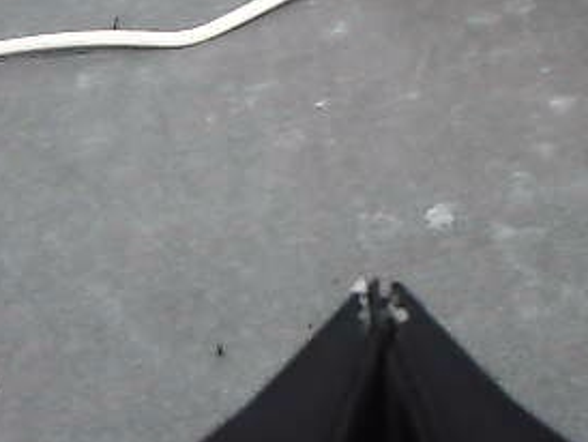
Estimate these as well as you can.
Question: Relative to the camera, is the point at column 26, row 241 nearer than the point at column 24, row 134? Write 1 for yes and 0 for no.
Answer: 1

Question: Relative to the camera, is the point at column 318, row 20 nearer than the point at column 475, row 78? Write 1 for yes and 0 for no.
Answer: 0

Question: Relative to the camera, is the point at column 33, row 232 nearer than the point at column 228, row 18? Write 1 for yes and 0 for no.
Answer: 1

Question: what depth is the point at column 134, row 196 at
Answer: 378 millimetres

Question: How far apart are the point at column 475, row 78 and the point at column 134, row 196 in real space, point to point?
Answer: 141 millimetres

